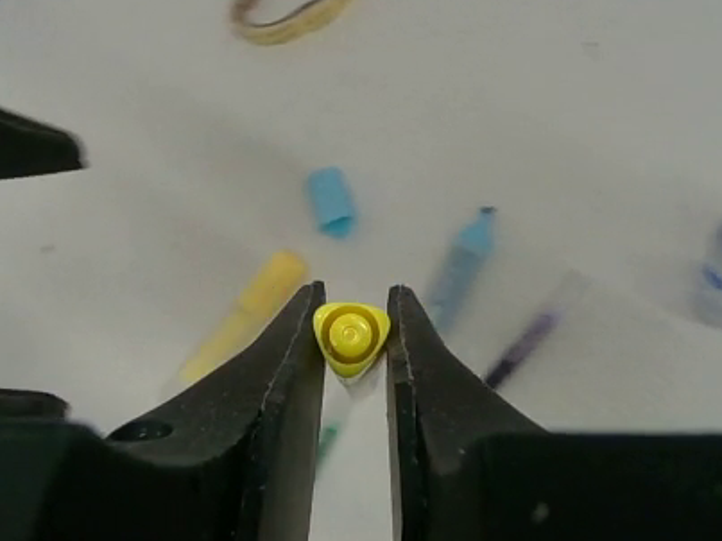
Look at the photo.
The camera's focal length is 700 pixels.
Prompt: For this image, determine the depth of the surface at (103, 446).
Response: 1.6 inches.

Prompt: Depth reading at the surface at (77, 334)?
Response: 19.2 inches.

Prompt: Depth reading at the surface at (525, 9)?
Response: 18.5 inches.

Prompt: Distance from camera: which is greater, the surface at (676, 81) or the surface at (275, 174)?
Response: The surface at (275, 174).

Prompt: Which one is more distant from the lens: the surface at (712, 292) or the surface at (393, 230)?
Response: The surface at (393, 230).

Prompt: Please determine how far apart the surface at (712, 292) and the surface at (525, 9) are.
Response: 9.0 inches.

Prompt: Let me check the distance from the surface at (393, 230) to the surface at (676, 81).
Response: 7.8 inches.

